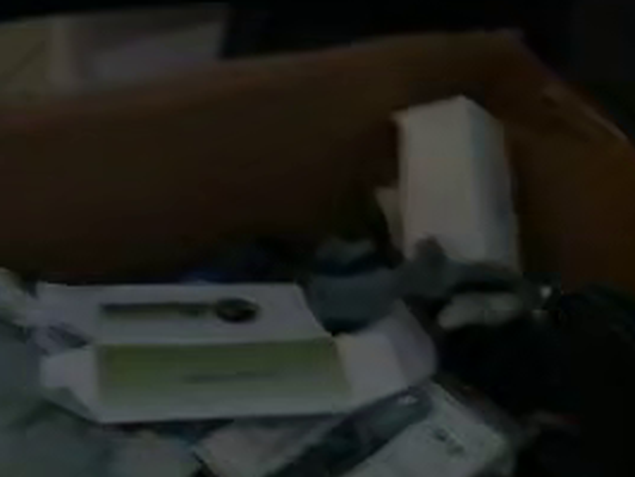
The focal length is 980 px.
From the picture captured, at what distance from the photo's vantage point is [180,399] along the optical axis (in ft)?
1.413

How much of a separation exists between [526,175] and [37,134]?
30.9 cm

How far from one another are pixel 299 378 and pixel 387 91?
19.5 centimetres

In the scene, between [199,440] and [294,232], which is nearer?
[199,440]

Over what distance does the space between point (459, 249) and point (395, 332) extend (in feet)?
0.318

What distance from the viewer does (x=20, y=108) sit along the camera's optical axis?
0.428 meters

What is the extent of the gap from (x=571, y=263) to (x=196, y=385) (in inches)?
10.46

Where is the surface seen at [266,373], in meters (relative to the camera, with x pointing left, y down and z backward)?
(0.024, 0.061, -0.452)

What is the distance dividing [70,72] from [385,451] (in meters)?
0.434

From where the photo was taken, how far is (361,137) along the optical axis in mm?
583

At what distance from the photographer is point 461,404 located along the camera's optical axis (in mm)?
492

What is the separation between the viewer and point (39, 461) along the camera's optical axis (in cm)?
39.7

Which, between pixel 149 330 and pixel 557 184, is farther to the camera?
pixel 557 184

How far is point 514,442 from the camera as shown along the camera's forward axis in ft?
1.607

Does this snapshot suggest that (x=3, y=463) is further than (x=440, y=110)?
No

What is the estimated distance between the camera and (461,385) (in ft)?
1.648

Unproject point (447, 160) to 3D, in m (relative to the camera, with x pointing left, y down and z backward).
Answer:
(-0.072, -0.044, -0.566)

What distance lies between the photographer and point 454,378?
1.764ft

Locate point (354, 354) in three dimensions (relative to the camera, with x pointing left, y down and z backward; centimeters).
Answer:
(-1.6, 5.4, -46.7)

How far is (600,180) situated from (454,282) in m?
0.103

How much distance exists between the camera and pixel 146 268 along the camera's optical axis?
539 mm
